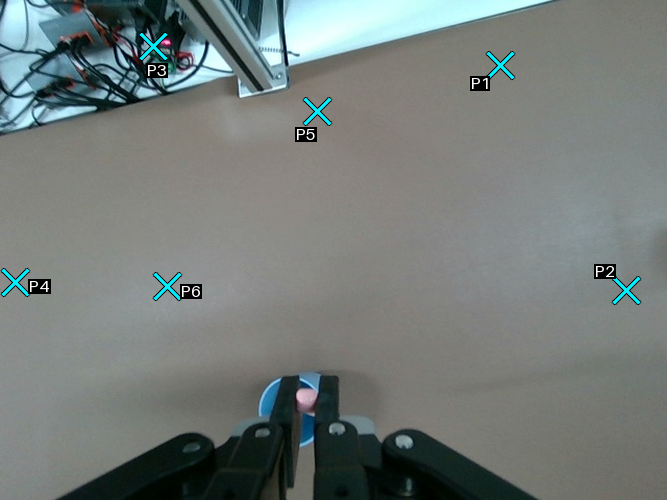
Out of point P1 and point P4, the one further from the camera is point P4.
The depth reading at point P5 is 61.1 cm.
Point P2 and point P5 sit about 48.2 cm from each other.
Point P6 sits 62.5 cm from the camera.
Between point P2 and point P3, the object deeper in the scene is point P3.
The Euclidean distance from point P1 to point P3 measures 54.3 cm.
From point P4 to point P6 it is 29.8 cm.
